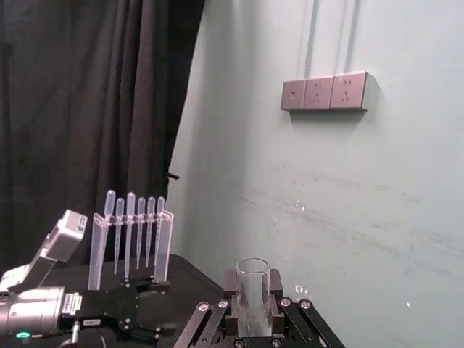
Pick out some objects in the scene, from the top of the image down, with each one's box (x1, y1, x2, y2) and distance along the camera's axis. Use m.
black curtain: [0, 0, 204, 273]; 1.045 m
pink wall socket: [330, 72, 368, 109]; 0.705 m
pink wall socket: [303, 76, 334, 110]; 0.776 m
pink wall socket: [281, 80, 306, 111]; 0.843 m
plastic pipette: [98, 190, 116, 268]; 0.544 m
plastic pipette: [124, 192, 136, 279]; 0.584 m
plastic pipette: [136, 197, 145, 269]; 0.606 m
plastic pipette: [154, 197, 165, 268]; 0.640 m
plastic pipette: [114, 198, 125, 274]; 0.569 m

